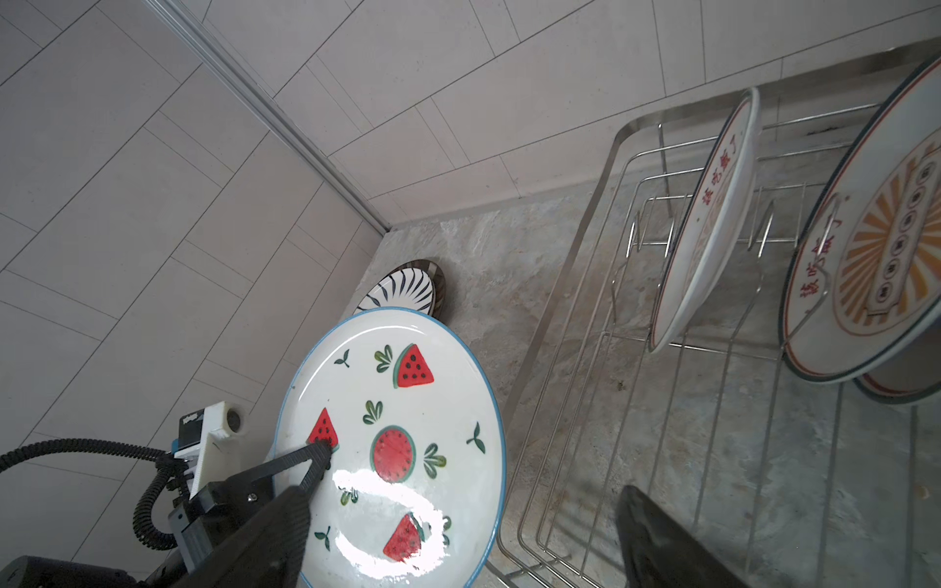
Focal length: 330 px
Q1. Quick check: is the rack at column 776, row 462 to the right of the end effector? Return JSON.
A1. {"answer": true}

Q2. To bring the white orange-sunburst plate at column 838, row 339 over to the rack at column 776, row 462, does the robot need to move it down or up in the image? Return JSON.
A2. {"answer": "down"}

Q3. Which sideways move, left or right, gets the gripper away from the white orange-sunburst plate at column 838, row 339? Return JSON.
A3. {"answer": "left"}

